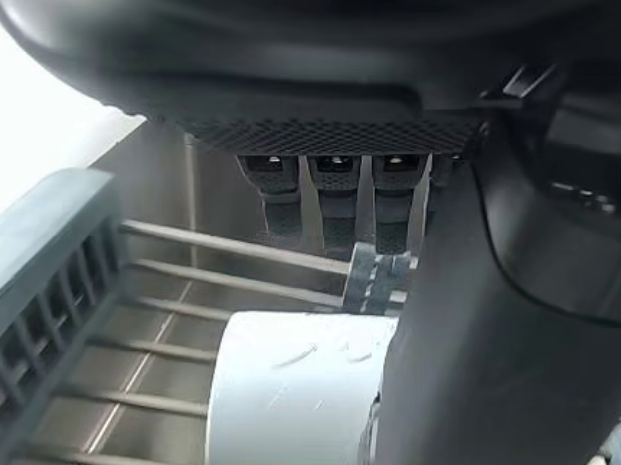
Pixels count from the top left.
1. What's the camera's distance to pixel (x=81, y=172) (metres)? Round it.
The camera is 0.24 m from pixel (x=81, y=172).
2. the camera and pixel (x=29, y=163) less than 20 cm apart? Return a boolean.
false
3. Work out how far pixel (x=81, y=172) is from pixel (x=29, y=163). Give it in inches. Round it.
I'd say 1 in.
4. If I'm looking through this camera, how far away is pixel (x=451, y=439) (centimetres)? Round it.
Its depth is about 6 cm.
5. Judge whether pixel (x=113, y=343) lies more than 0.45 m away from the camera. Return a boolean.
false
